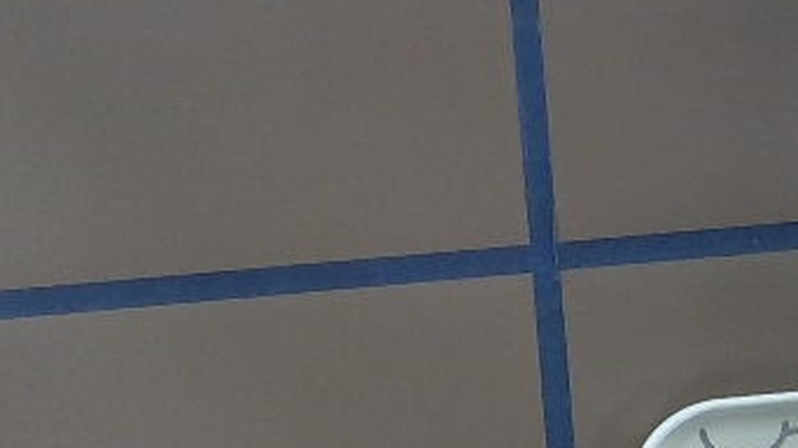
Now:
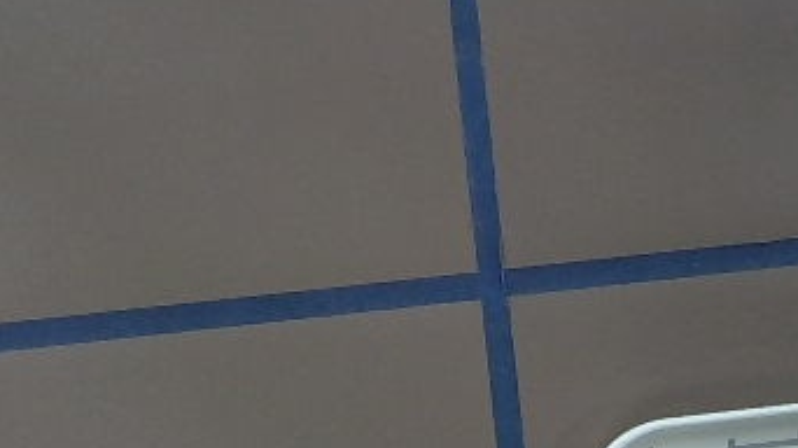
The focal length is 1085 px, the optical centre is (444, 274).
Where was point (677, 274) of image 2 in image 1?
[734, 251]
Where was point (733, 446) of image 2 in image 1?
[787, 429]
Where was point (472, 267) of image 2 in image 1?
[524, 239]
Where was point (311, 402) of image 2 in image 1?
[356, 374]
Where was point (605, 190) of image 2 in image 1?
[662, 163]
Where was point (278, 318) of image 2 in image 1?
[325, 287]
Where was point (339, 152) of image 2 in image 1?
[390, 118]
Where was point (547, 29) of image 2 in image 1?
out of view
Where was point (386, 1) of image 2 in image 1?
out of view
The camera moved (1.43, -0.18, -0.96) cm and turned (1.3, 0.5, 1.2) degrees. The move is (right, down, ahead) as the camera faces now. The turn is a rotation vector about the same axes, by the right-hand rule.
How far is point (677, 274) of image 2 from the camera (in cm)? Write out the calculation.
Match in image 1: (734, 251)
Lens distortion: small
With the camera's turn undone = (734, 251) rotated by (-1.3, -0.5, -1.2) degrees = (724, 270)
Shift in x = 724 - 677 = 47 px
Pixels from centre = 724 - 444 = 280 px
Depth = (focal length · move right - pixels from centre · move ahead) / shift = (1085 · 1.43 - 280 · (-0.96)) / 47 = (1551.55 - (-268.8)) / 47 = 1820.35 / 47 = 38.7 cm
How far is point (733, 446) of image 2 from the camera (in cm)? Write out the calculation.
Match in image 1: (787, 429)
Lens distortion: small
With the camera's turn undone = (787, 429) rotated by (-1.3, -0.5, -1.2) degrees = (781, 447)
Shift in x = 781 - 733 = 48 px
Pixels from centre = 781 - 444 = 337 px
Depth = (focal length · move right - pixels from centre · move ahead) / shift = (1085 · 1.43 - 337 · (-0.96)) / 48 = (1551.55 - (-323.52)) / 48 = 1875.07 / 48 = 39.1 cm
